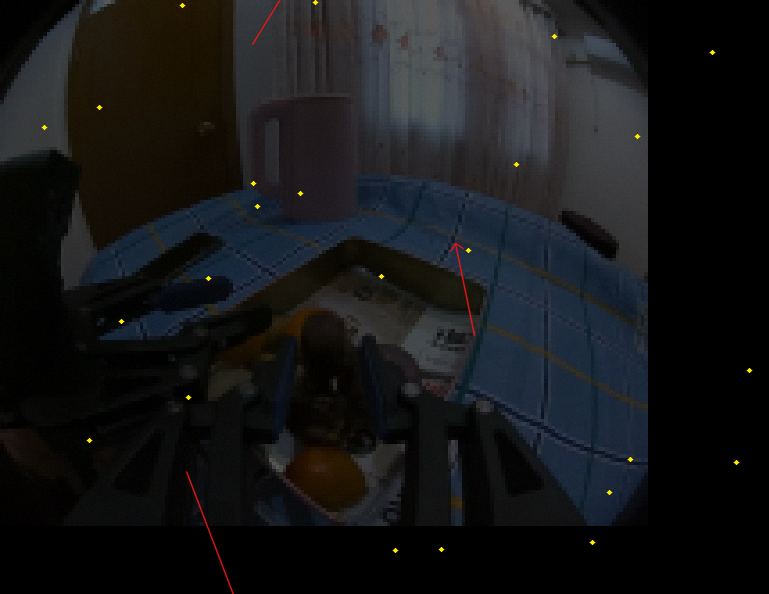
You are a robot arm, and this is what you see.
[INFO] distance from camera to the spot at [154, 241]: 33.5 cm
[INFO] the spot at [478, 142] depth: 100.3 cm
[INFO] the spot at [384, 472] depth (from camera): 11.0 cm
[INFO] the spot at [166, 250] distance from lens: 33.4 cm
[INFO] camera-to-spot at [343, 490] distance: 8.4 cm
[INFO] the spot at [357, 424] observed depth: 11.1 cm
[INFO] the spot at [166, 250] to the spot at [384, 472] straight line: 39.8 cm
